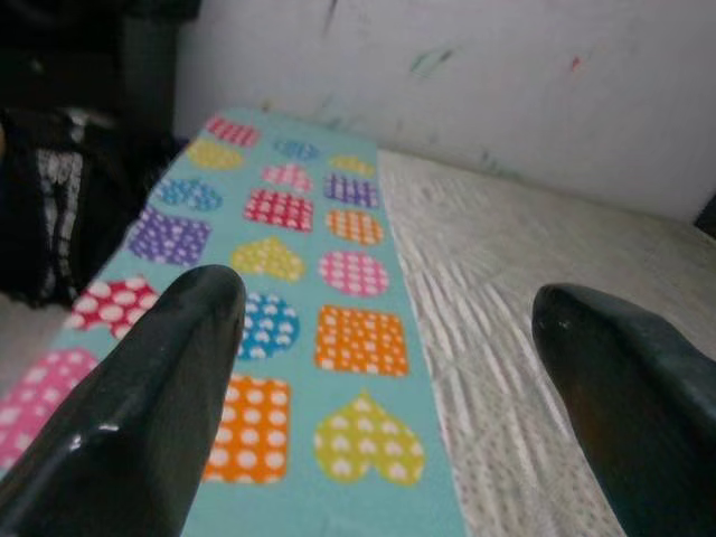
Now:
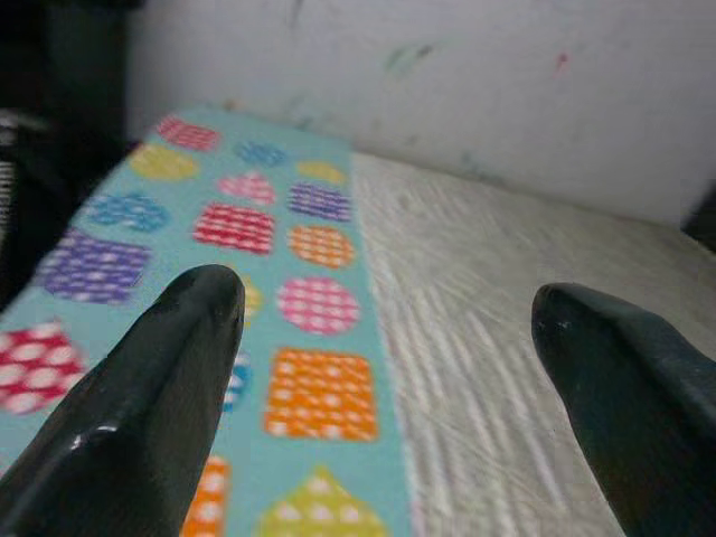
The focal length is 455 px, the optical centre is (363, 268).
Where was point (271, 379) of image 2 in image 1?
[318, 328]
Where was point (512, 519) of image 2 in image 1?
[524, 440]
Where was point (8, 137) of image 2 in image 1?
[78, 133]
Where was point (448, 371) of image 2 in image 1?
[468, 330]
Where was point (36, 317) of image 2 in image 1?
[126, 272]
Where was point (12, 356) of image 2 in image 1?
[113, 300]
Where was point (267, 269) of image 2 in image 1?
[309, 243]
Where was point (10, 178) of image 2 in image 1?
[81, 169]
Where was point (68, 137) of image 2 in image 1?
[131, 133]
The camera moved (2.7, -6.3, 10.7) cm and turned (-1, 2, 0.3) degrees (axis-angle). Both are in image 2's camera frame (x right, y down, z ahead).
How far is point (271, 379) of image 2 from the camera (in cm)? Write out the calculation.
In image 1: (318, 328)
Lens distortion: small
Corrected for the turn = (318, 328) rotated by (1, -2, -0.3) degrees = (302, 320)
Parallax in y = 320 - 379 = -59 px
Pixels from centre = 320 - 268 = 52 px
Depth = (focal length * move down - pixels from centre * move ahead) / parallax = (455 * (-6.3) - 52 * 10.7) / (-59) = (-2866.5 - 556.4) / (-59) = -3422.9 / (-59) = 58.0 cm
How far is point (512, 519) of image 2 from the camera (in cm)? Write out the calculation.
In image 1: (524, 440)
Lens distortion: small
Corrected for the turn = (524, 440) rotated by (1, -2, -0.3) degrees = (506, 428)
Parallax in y = 428 - 519 = -91 px
Pixels from centre = 428 - 268 = 160 px
Depth = (focal length * move down - pixels from centre * move ahead) / parallax = (455 * (-6.3) - 160 * 10.7) / (-91) = (-2866.5 - 1712) / (-91) = -4578.5 / (-91) = 50.3 cm
